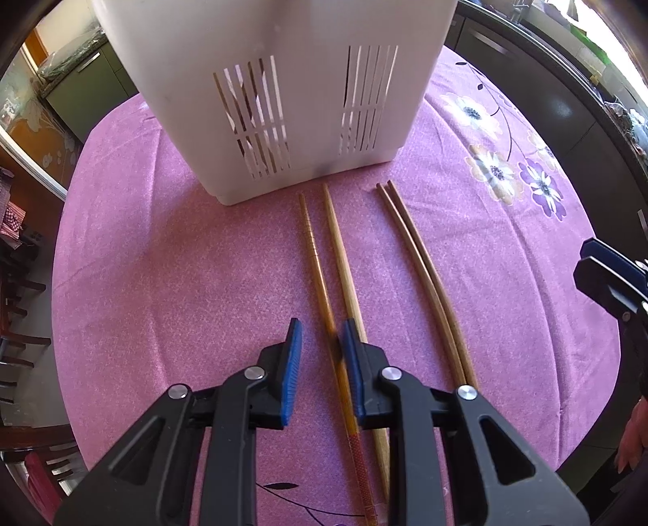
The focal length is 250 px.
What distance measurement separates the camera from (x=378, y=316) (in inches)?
5.32

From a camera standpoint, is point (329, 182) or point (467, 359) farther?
point (329, 182)

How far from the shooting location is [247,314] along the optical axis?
0.135 m

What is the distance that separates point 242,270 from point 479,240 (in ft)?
0.520

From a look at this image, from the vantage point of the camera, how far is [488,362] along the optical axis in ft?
0.407

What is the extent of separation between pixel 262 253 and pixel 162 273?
73 mm

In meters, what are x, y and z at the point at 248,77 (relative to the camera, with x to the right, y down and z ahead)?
(-0.028, -0.073, 0.072)

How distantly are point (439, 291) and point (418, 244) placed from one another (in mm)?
31

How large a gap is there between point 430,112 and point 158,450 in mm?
284

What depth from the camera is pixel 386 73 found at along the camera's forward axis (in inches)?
3.41

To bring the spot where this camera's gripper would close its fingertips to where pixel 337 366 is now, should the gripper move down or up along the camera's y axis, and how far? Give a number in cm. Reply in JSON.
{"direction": "down", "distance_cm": 2.0}

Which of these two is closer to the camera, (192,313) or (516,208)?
(192,313)

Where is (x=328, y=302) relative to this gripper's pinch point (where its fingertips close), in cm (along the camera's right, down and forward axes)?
(0.4, -1.5, 0.6)

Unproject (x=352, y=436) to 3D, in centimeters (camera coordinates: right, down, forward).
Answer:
(1.7, 9.5, 11.4)

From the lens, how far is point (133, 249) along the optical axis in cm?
14.8

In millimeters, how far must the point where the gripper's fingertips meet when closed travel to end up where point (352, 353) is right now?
38

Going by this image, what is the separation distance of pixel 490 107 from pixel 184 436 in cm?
37.3

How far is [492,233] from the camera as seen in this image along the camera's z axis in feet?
0.494

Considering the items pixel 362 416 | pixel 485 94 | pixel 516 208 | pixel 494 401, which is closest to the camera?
pixel 362 416

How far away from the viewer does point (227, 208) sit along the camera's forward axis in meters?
0.156

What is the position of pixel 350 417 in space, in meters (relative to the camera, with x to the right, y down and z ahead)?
(0.016, 0.082, 0.117)

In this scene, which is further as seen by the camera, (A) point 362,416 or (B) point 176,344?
(B) point 176,344

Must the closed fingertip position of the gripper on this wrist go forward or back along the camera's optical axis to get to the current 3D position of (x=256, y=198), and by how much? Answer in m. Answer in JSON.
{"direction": "forward", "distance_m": 0.027}

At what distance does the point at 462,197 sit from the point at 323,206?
4.13 inches

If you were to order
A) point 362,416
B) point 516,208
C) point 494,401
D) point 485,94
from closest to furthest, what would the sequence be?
1. point 362,416
2. point 494,401
3. point 516,208
4. point 485,94

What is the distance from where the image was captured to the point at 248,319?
5.31 inches

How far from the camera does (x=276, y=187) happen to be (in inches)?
6.02
